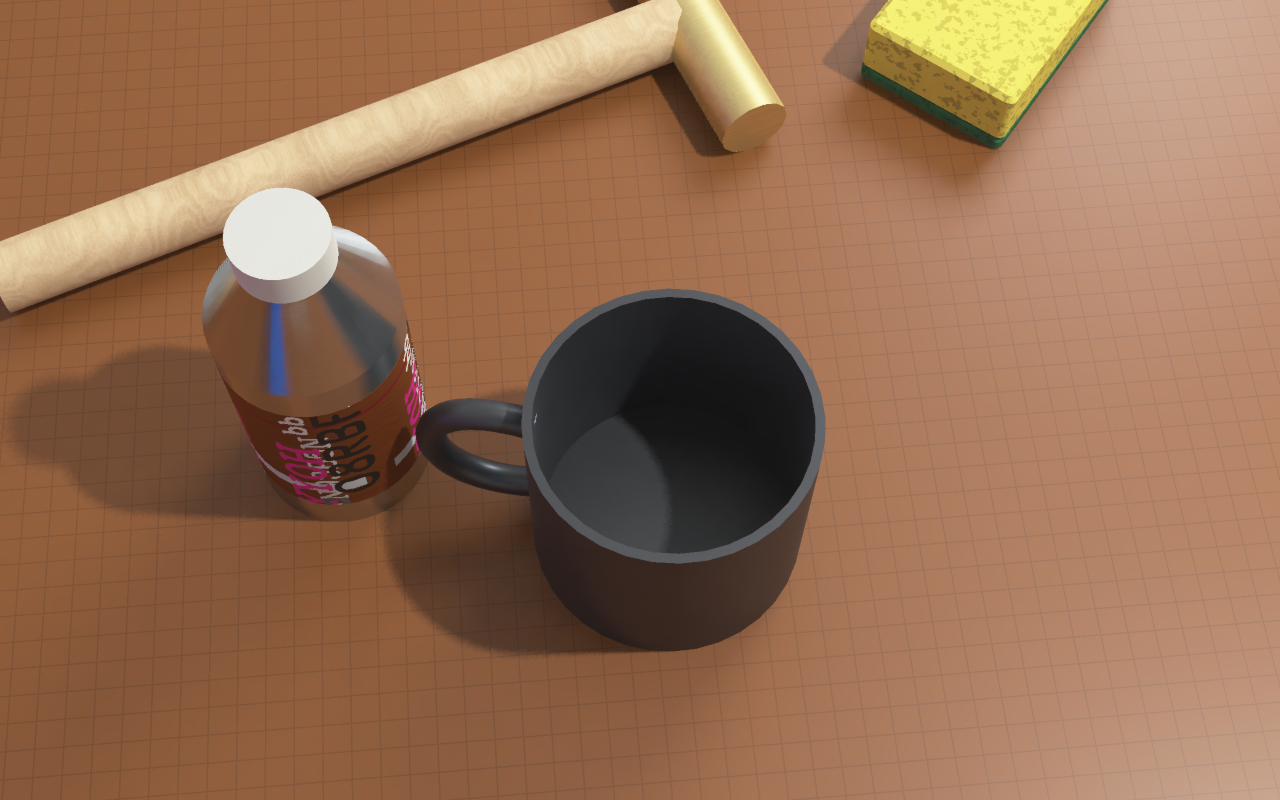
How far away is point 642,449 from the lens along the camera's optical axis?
607mm

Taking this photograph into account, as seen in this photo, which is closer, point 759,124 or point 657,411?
point 657,411

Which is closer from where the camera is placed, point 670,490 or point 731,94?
point 670,490

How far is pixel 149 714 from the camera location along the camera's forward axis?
56.8cm

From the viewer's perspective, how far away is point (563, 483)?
0.601 metres

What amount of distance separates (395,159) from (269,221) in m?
0.163

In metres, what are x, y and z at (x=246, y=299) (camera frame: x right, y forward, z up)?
(-0.112, 0.500, 0.029)

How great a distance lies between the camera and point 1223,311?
0.638 metres

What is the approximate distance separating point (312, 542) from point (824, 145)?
0.797 feet

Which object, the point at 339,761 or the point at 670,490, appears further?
the point at 670,490

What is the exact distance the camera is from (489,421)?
0.538 metres

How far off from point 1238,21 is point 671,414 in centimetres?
28.6

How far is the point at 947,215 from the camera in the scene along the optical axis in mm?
655

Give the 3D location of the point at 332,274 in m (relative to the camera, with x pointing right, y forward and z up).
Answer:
(-0.087, 0.497, 0.035)

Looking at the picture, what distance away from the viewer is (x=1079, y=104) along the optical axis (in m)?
0.678

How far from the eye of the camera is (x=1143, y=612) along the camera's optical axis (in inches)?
23.11

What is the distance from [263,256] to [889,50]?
0.916 feet
